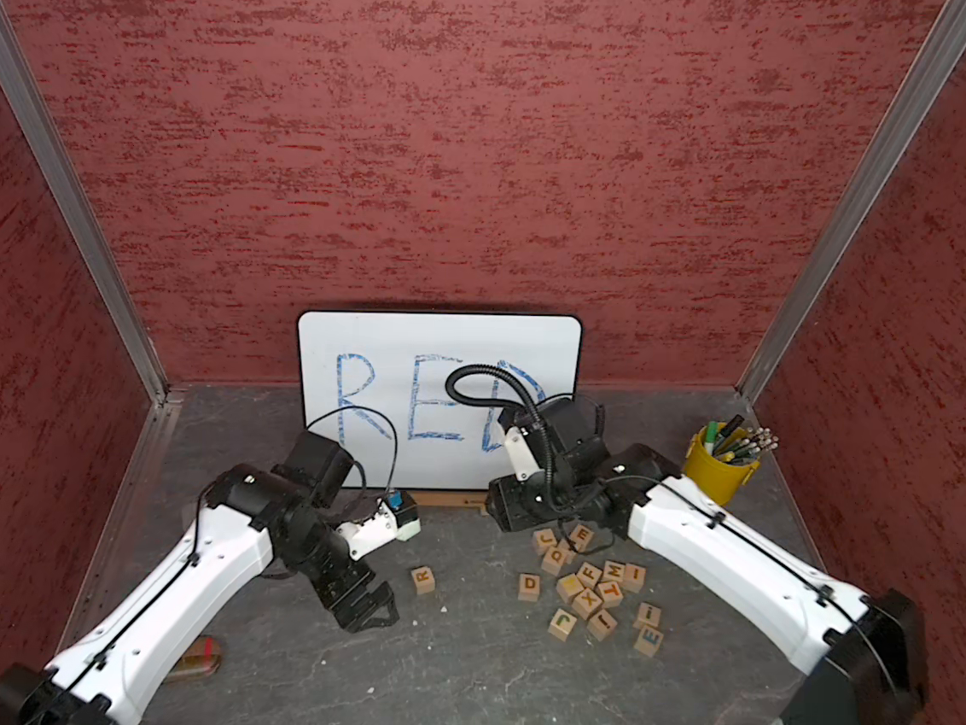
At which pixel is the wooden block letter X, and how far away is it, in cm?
(585, 604), 91.5 cm
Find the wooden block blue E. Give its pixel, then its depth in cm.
(648, 640), 88.6 cm
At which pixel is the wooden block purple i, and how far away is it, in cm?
(602, 622), 90.1 cm
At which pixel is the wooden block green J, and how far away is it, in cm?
(562, 621), 90.0 cm
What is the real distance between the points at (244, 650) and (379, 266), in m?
0.65
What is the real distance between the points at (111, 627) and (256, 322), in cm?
79.0
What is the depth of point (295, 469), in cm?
62.9
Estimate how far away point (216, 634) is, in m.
0.92
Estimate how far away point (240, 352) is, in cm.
121.1
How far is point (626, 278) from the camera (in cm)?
107.1
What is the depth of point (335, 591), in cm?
67.4
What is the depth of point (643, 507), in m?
0.55
